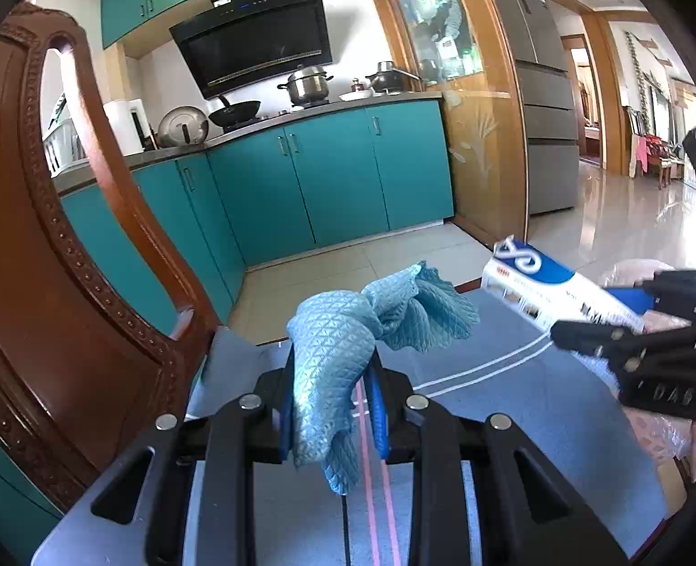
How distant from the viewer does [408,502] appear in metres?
0.16

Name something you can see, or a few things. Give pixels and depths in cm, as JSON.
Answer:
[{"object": "crumpled light-blue cloth", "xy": [343, 338], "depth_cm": 9.8}, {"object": "blue striped tablecloth", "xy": [502, 397], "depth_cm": 21.3}]

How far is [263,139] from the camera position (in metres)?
1.22

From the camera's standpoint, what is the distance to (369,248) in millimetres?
1520

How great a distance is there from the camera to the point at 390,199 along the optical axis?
1.48 metres

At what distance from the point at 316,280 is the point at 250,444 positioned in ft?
4.21

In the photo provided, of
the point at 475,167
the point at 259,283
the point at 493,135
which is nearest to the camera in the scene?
the point at 493,135

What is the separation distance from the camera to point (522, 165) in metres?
0.85

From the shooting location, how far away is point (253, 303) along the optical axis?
4.160 ft

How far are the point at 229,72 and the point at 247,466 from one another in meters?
2.00

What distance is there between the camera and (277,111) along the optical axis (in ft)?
4.96

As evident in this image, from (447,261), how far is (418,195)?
0.46 meters

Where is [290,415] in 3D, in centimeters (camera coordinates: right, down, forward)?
(-1.7, 4.1, 7.7)

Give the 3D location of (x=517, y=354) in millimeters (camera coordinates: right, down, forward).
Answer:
(178, 74, 246)

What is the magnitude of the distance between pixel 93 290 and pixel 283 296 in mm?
1126

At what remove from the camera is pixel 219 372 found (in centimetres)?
28.5

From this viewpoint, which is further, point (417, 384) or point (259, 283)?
point (259, 283)
